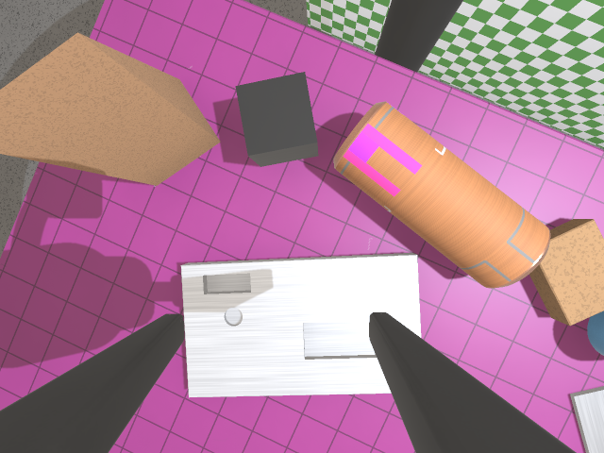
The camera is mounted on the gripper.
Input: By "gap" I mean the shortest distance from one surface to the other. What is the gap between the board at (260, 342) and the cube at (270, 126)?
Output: around 7.0 cm
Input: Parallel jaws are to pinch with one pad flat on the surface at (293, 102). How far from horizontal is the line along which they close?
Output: around 90°
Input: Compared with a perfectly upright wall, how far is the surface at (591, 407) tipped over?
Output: around 90°
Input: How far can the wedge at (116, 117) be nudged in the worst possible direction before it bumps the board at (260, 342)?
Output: around 6.4 cm
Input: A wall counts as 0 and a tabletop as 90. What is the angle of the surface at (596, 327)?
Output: around 0°
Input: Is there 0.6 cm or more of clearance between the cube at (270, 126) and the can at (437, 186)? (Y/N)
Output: Y
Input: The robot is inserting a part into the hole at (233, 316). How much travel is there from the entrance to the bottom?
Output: around 0.4 cm
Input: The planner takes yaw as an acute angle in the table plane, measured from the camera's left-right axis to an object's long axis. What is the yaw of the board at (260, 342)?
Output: around 3°
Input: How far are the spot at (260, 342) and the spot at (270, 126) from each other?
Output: around 14.9 cm
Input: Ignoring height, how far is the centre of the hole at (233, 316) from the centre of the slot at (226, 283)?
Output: around 2.4 cm
